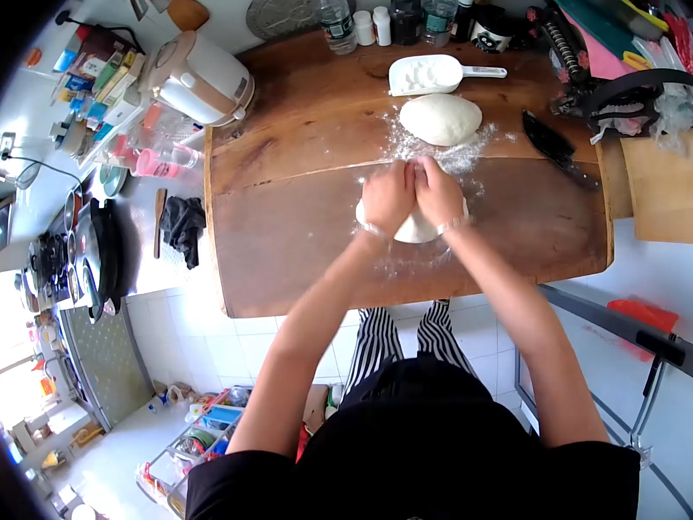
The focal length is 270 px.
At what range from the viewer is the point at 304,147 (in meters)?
0.510

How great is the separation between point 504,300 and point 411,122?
14.06 inches

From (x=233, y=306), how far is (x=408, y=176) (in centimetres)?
46.4

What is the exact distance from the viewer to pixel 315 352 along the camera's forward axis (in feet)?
1.084

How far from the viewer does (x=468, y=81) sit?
44.1cm

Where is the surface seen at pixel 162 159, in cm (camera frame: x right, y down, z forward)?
(-49.7, -26.5, 54.8)

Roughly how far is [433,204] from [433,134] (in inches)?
7.07

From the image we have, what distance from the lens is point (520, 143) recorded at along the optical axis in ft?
1.407

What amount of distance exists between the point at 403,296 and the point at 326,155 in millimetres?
320

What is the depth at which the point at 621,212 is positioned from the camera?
44.1cm

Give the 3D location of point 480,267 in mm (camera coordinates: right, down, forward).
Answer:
(171, 10, 312)

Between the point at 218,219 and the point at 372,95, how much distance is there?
433mm

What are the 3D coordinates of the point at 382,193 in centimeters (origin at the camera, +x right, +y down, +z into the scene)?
(5.0, -9.3, 36.4)

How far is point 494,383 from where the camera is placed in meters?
1.228

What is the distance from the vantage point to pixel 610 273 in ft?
2.221

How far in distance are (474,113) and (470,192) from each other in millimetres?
158

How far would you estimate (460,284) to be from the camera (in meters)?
0.492

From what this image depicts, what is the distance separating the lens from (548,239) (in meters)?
0.438
